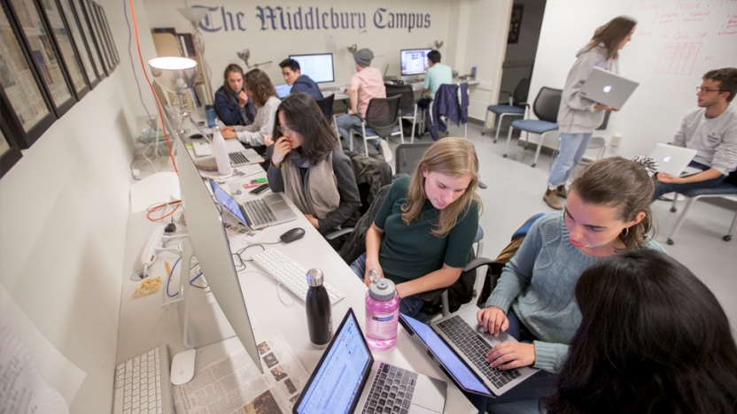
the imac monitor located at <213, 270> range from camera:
34.4 inches
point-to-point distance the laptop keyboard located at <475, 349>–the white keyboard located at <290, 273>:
23.7 inches
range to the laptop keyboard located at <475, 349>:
41.4 inches
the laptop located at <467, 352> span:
13.8 inches
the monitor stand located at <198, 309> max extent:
11.8 inches
